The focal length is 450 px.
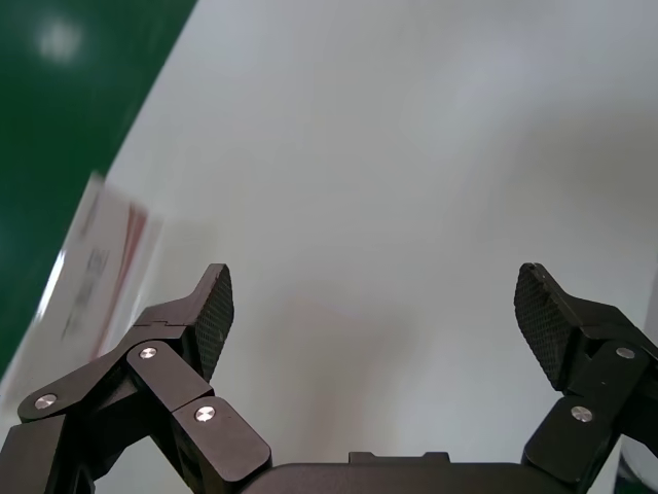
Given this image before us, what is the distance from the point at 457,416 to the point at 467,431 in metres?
0.016

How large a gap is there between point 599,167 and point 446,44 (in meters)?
0.198

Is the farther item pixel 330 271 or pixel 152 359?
pixel 330 271

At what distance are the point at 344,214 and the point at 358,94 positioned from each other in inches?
5.26

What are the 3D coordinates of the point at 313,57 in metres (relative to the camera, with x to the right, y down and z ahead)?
(-0.017, -0.209, 0.494)

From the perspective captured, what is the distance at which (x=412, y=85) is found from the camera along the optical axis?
469 mm

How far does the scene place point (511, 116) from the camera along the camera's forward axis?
0.443 metres

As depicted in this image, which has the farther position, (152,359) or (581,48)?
(581,48)

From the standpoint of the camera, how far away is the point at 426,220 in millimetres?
438

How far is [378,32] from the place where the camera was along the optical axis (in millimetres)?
485

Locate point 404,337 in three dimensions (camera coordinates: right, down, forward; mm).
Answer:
(71, 85, 418)

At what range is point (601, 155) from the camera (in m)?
0.420

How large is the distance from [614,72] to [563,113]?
6.6 centimetres

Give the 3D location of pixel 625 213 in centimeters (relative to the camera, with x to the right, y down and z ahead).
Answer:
(27.5, -3.1, 40.6)

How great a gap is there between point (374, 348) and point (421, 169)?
183mm

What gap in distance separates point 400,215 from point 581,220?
169 millimetres

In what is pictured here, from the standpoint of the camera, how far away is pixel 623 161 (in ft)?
1.361

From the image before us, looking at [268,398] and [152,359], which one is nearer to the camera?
[152,359]

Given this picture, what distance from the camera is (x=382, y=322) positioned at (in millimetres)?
423

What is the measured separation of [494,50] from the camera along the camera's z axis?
0.458 metres

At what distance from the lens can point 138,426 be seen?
10.5 centimetres
